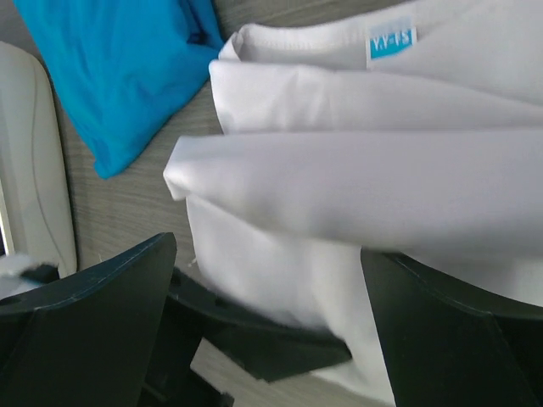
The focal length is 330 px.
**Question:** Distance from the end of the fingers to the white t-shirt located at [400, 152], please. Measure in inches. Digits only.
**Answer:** 2.7

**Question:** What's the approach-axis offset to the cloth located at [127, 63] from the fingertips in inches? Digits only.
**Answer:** 5.7

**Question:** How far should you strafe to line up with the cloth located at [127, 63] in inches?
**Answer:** left by 4.0

